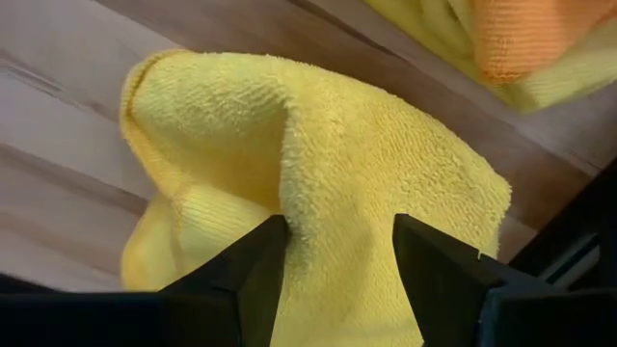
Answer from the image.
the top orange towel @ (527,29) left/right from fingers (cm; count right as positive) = 6.0
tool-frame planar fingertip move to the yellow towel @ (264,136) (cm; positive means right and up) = -2.9, 2.9
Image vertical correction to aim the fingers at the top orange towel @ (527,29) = up
